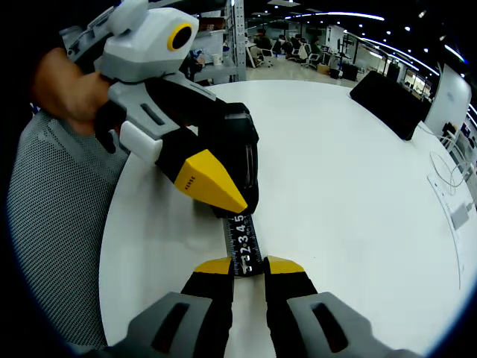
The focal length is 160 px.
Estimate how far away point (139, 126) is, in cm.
7.8
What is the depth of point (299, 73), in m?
2.983
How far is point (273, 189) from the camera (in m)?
0.165
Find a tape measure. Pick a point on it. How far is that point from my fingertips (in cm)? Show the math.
Where the fingertips would meet: at (249, 255), depth ≈ 12.5 cm
Tape measure: at (241, 238), depth ≈ 12.0 cm
Ahead = object depth - fingertip depth = 12.0 - 12.5 = -0.5 cm
Right of the fingertips ≈ -0.7 cm
Down from the fingertips ≈ -1.9 cm
Distance = √(ahead² + right² + down²) = √((-0.5)² + (-0.7)² + (-1.9)²) = 2.1 cm
